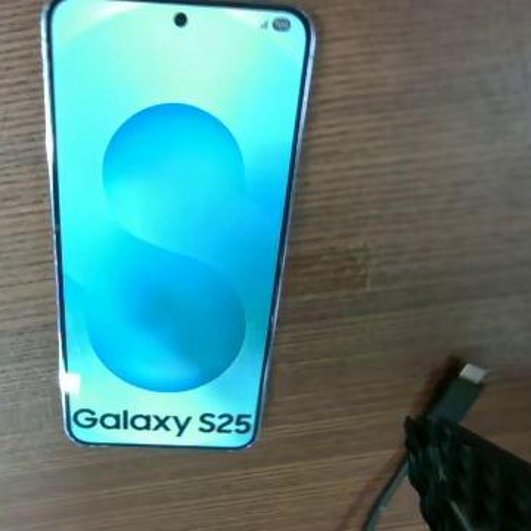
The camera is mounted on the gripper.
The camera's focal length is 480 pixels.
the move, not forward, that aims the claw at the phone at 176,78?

left: 0.2 inches, then up: 2.4 inches

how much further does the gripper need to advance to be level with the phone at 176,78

approx. 2.6 inches

